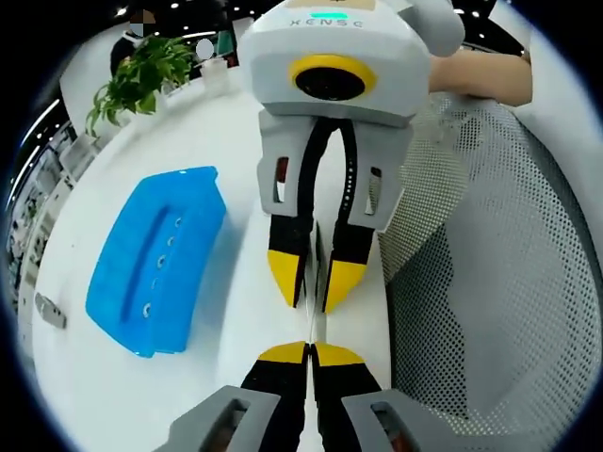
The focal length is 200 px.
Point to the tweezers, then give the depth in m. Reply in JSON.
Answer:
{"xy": [311, 325], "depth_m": 0.140}

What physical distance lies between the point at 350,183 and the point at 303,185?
2.6 cm

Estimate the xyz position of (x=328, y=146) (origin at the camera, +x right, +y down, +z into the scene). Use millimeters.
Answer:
(22, -139, 253)

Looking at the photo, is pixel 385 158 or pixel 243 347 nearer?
pixel 385 158

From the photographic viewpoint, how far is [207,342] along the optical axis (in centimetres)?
13.1

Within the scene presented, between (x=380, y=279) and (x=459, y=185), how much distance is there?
0.13 meters

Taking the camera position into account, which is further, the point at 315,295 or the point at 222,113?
the point at 222,113

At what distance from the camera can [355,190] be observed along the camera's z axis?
0.10 meters

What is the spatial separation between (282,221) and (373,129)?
0.07 metres

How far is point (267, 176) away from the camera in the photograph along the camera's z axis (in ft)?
0.34

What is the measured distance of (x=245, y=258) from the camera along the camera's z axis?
16.9 centimetres

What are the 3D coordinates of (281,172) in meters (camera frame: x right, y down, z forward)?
(-0.018, -0.042, 0.107)

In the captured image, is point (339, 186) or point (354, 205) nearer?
point (354, 205)

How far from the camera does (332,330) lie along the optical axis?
138 mm

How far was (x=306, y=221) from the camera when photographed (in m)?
0.11

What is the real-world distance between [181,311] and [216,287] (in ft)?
0.13

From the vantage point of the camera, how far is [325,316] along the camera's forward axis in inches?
5.66

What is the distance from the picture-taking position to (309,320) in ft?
0.47
